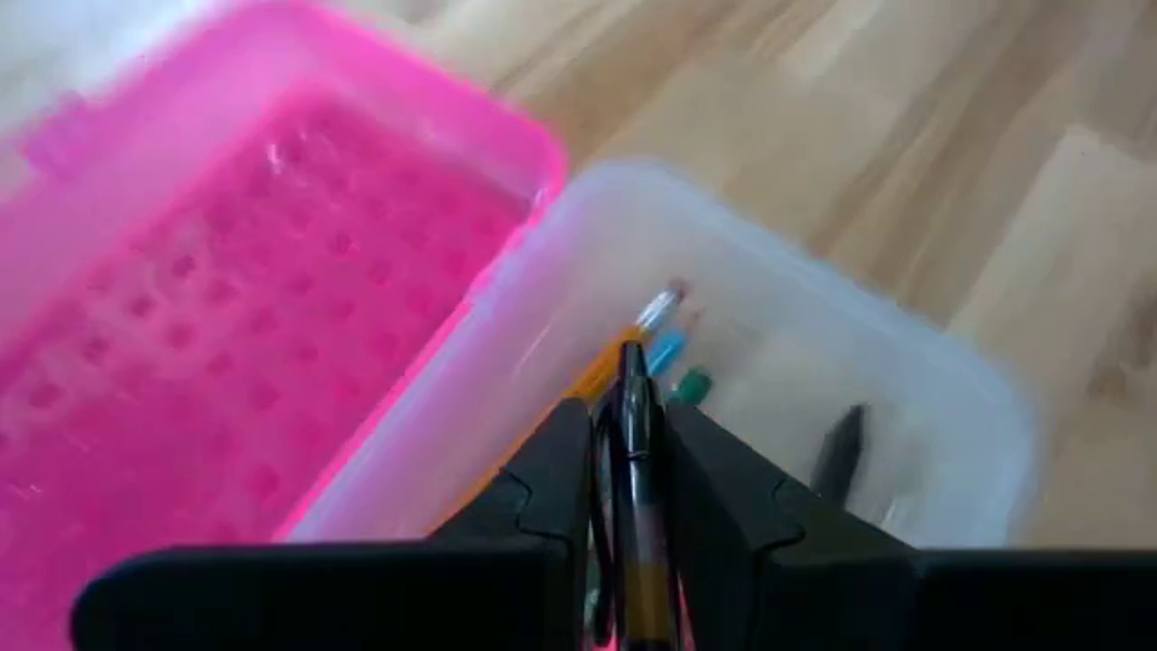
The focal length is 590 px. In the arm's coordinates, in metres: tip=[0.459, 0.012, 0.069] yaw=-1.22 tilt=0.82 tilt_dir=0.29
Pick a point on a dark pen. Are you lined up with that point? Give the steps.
Dark pen: at (635, 474)
Going straight down, the gripper lands at: (636, 432)
Offset right in the image ≈ -0.003 m
Offset up in the image ≈ -0.012 m
Image right, in the arm's axes = (cos(yaw), sin(yaw)) = (cos(-1.22), sin(-1.22)) = (0.344, -0.939)
Image up, in the arm's axes = (-sin(yaw), cos(yaw)) = (0.939, 0.344)
Move = offset right * image right + offset up * image up = -0.003 * (0.344, -0.939) + (-0.012) * (0.939, 0.344) = (-0.012, -0.001) m
Target = tip + move = (0.459, 0.012) + (-0.012, -0.001) = (0.447, 0.011) m
Length of the move = sqrt((-0.012)^2 + (-0.001)^2) = 0.012 m
Lined up (within 0.02 m)? 0.012 < 0.02, so yes
